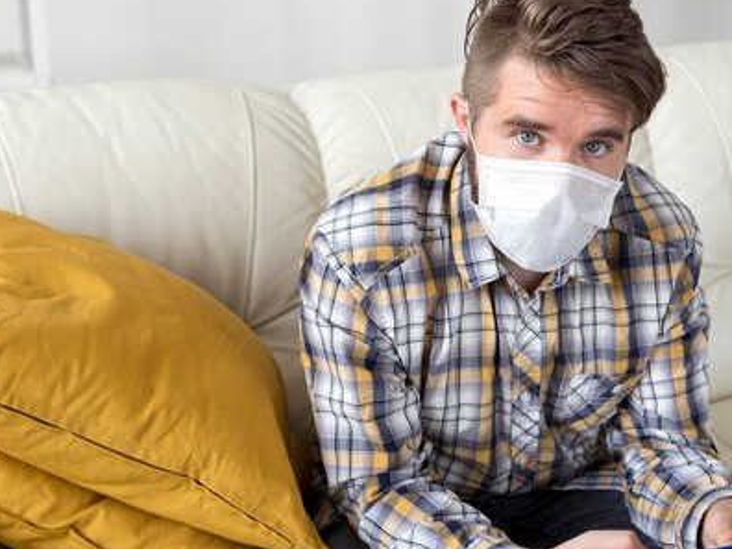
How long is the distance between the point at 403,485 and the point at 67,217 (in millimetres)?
559

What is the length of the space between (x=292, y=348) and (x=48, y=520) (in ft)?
1.66

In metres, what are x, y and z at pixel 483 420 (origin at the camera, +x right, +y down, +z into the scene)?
(0.13, 0.16, 1.51)

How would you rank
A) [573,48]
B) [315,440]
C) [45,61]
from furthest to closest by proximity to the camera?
[45,61], [315,440], [573,48]

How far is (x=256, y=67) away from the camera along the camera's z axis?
2574mm

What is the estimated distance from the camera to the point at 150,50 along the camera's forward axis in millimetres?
2486

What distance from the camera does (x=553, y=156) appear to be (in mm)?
1356

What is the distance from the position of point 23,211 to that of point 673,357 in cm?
79

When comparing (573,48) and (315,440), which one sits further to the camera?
(315,440)

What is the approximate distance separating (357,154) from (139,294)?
449mm

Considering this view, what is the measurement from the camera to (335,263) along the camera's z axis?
144 cm

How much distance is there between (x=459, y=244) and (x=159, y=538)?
0.43 m

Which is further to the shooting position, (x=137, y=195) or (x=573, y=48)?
(x=137, y=195)

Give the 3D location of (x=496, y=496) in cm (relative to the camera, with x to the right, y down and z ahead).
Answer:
(15, 26, 159)

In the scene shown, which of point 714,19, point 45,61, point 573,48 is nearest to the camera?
point 573,48

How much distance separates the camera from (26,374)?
133 cm

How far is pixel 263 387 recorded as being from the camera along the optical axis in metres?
1.51

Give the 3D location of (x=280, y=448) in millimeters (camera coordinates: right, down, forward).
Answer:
(-89, 181, 1443)

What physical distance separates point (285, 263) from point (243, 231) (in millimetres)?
69

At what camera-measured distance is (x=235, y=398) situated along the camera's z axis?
1447mm

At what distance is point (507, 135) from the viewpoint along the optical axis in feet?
4.50

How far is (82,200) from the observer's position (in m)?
1.71

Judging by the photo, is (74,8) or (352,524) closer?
(352,524)
